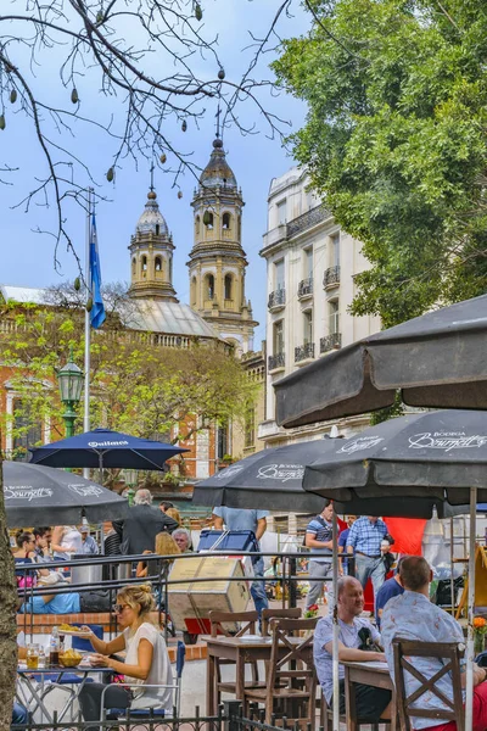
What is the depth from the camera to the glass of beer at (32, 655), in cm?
857.8
